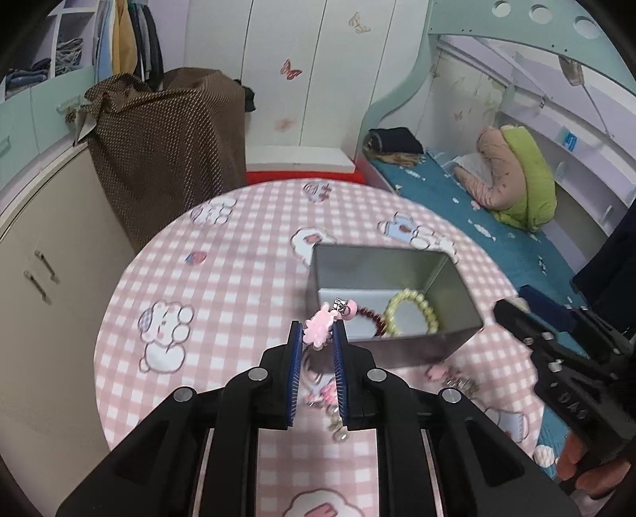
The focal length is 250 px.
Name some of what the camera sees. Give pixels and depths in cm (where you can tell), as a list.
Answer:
- pale green bead bracelet (413,314)
- dark red bead bracelet (371,315)
- pink charm (318,326): 13.2 cm
- grey metal tin (449,342): 18.7 cm

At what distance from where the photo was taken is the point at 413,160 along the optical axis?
4.432 feet

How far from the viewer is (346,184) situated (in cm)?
45.0

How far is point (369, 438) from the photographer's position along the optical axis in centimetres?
16.5

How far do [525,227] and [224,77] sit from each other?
5.917 ft

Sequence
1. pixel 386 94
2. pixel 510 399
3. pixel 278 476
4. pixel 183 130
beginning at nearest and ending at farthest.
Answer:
pixel 278 476, pixel 510 399, pixel 183 130, pixel 386 94

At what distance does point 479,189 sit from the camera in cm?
119.5

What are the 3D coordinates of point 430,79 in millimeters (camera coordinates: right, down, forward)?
(748, -1259, 1168)

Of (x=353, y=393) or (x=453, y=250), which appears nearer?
(x=353, y=393)

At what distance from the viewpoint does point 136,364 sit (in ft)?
0.563

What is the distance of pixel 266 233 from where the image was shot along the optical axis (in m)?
0.322

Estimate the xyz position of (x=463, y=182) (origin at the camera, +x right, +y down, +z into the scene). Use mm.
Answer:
(918, -537, 1306)

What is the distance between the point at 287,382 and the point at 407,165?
5.020 ft

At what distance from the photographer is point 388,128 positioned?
56.26 inches

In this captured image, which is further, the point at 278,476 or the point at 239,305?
the point at 239,305

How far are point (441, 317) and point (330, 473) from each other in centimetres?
19.4

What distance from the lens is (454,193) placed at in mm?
1234

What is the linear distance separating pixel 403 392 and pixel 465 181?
162.4cm
